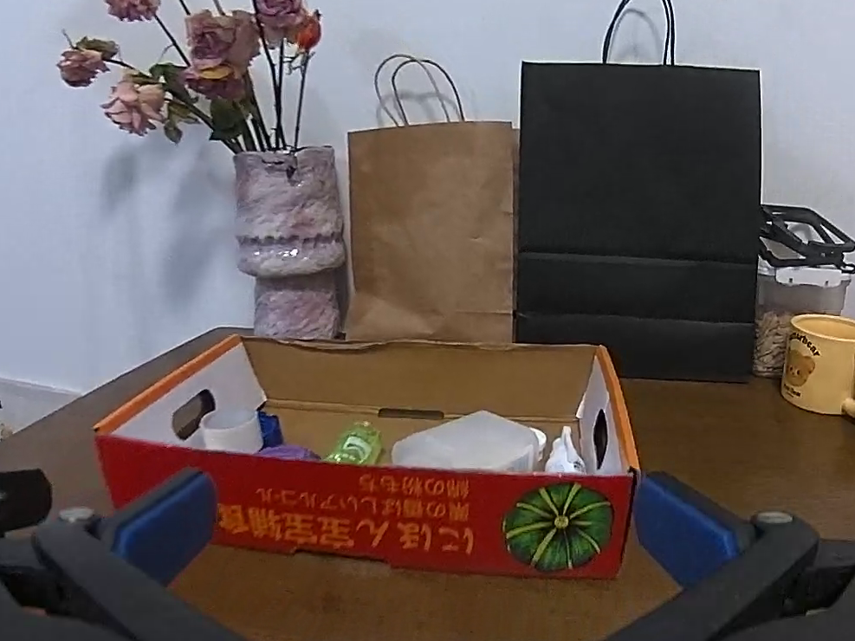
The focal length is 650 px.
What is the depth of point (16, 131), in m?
0.964
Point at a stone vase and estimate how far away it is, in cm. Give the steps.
Pixel: (288, 224)
Opposite edges: (238, 247), (343, 241)
Apparent size = √((343 − 238)² + (247 − 241)²) = 105 px
Real size ≈ 12.8 cm
Depth = focal length × real size / apparent size = 650 × 12.8 / 105 = 79.2 cm
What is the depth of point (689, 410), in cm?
57.8
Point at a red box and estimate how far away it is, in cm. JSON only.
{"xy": [534, 525], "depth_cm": 33.6}
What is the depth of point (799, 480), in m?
0.429
